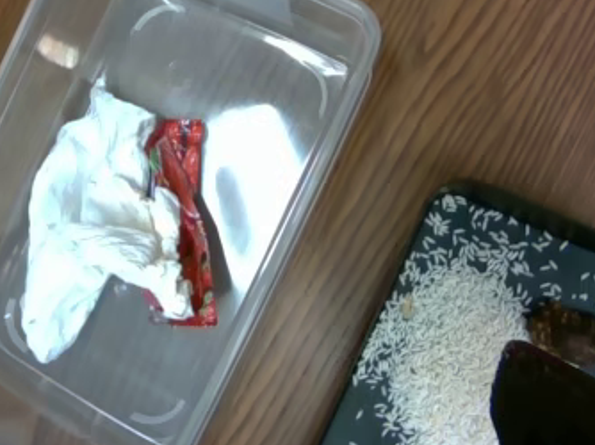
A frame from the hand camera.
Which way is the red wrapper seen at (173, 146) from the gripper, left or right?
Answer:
Left.
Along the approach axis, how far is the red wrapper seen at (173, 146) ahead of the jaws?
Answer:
28.5 centimetres.
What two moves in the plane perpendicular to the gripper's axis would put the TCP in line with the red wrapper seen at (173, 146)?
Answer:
Left: 2.9 centimetres, down: 8.2 centimetres.
